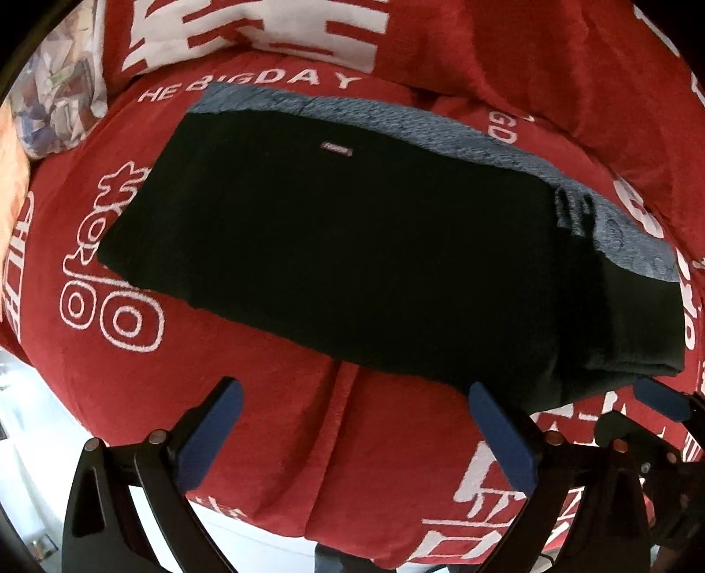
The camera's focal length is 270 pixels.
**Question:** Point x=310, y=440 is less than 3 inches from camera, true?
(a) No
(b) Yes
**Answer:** (a) No

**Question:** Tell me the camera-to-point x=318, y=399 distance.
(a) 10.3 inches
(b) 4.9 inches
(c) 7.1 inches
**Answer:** (c) 7.1 inches

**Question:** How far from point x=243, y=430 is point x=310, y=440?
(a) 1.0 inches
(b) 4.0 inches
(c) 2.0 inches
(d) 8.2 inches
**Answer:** (c) 2.0 inches

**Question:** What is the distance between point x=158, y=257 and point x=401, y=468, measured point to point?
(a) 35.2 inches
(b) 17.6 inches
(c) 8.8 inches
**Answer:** (c) 8.8 inches

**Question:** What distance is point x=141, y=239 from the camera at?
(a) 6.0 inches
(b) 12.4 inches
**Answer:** (a) 6.0 inches

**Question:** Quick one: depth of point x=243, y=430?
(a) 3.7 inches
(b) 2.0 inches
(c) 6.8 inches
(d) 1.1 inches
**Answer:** (c) 6.8 inches

